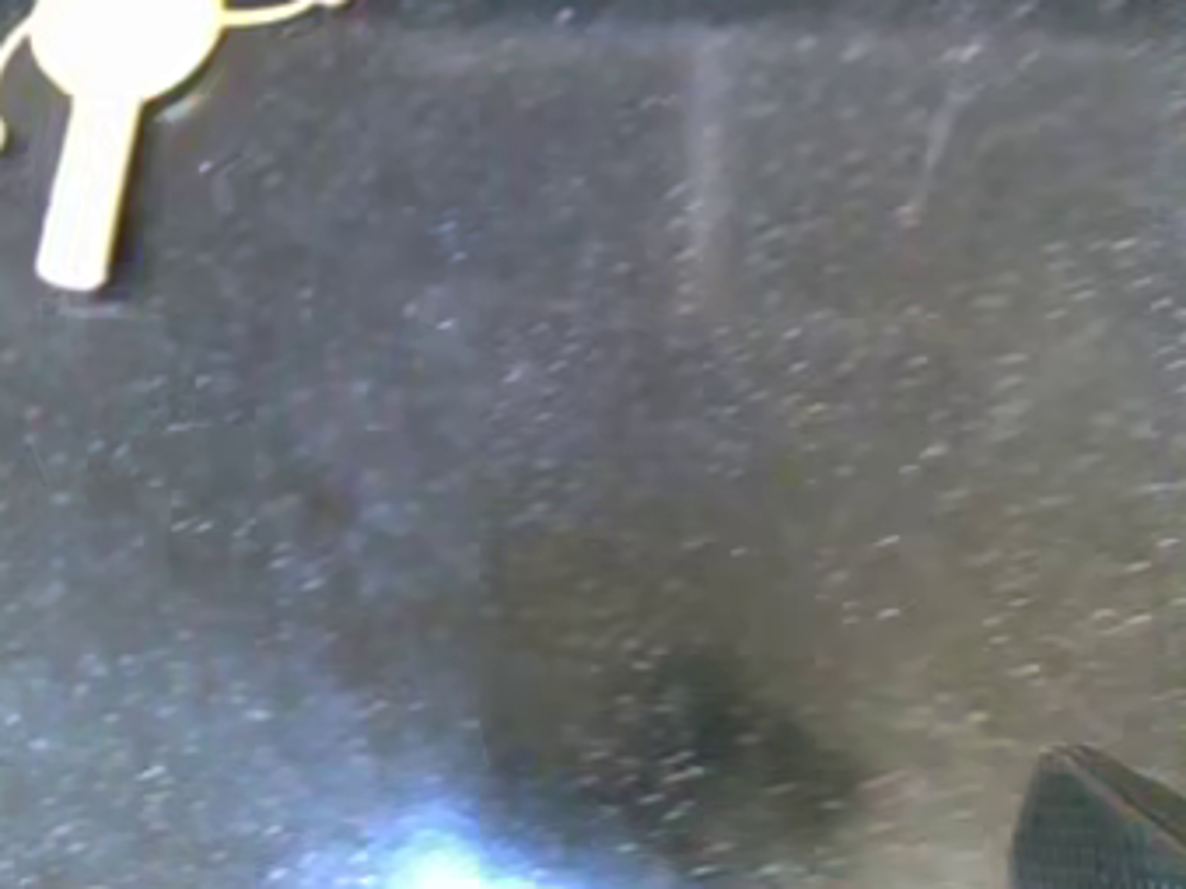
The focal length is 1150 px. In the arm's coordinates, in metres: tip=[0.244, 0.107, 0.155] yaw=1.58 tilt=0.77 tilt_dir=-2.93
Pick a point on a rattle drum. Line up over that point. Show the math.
Rattle drum: at (106, 85)
Where the gripper would land: (611, 721)
Error right in the image ≈ -0.128 m
Error up in the image ≈ 0.153 m
Image right, in the arm's axes = (cos(yaw), sin(yaw)) = (cos(1.58), sin(1.58)) = (-0.009, 1.000)
Image up, in the arm's axes = (-sin(yaw), cos(yaw)) = (-1.000, -0.009)
Move = error right × image right + error up × image up = -0.128 × (-0.009, 1.000) + 0.153 × (-1.000, -0.009) = (-0.152, -0.129) m
New position = tip + move = (0.244, 0.107) + (-0.152, -0.129) = (0.092, -0.022) m
Length of the move = √((-0.152)² + (-0.129)²) = 0.199 m
Lined up to begin with (within 0.02 m)? 0.199 ≥ 0.02, so no
